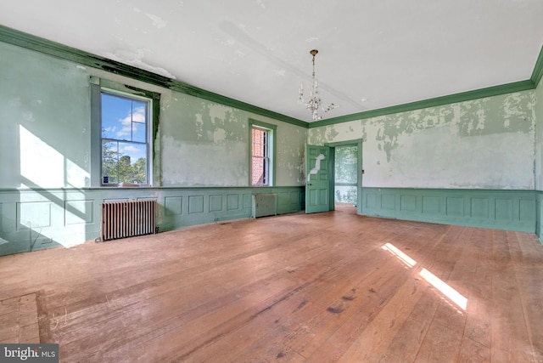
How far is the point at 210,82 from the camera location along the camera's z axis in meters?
4.67

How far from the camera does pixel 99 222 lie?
3.80 meters

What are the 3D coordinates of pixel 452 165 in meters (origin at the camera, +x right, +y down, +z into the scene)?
(4.22, -0.38, 5.26)

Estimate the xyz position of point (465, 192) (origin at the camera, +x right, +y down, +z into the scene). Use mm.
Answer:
(4382, 249, 5105)

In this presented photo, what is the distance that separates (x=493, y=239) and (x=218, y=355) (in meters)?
4.99

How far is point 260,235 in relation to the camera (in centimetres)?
414

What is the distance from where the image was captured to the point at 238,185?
5.86 meters

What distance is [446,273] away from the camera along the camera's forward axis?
251 cm

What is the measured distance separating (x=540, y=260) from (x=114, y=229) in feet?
20.3

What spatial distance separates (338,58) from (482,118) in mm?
3801

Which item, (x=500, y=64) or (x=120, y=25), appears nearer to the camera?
(x=120, y=25)

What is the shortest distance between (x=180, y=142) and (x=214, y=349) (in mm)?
4193

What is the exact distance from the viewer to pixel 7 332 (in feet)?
4.96

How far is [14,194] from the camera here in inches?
125

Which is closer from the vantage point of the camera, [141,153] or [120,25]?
[120,25]

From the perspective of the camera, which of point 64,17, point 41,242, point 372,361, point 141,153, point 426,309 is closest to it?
point 372,361

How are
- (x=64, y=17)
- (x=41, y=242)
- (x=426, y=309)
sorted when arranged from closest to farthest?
(x=426, y=309) → (x=64, y=17) → (x=41, y=242)

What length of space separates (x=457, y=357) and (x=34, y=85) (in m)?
5.51

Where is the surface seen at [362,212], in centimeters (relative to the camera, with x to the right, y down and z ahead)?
(269, 90, 666)

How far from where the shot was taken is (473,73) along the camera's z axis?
4160 millimetres

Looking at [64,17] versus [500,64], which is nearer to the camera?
[64,17]

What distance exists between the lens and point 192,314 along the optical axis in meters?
1.72

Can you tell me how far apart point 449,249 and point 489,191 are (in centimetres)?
261
